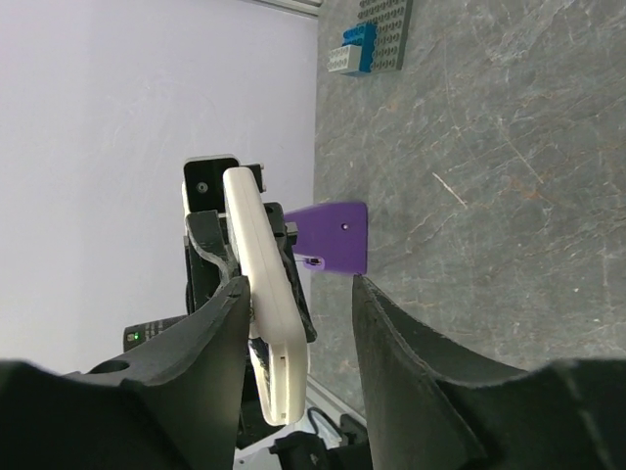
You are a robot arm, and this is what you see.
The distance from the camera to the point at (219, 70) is 783 mm.
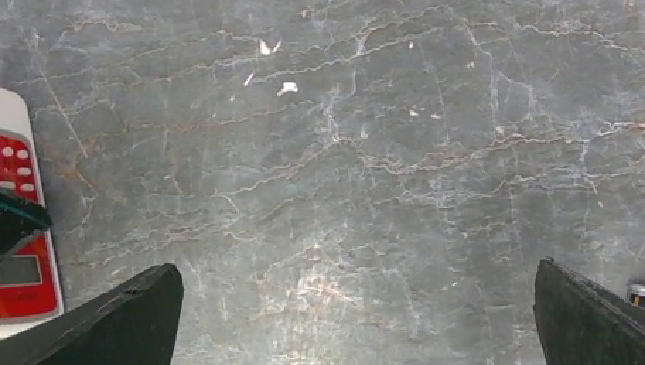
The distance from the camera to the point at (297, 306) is 296 mm.
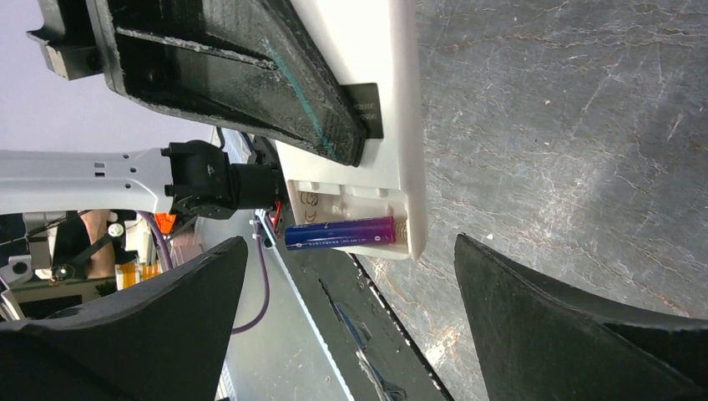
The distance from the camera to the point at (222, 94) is 121 mm.
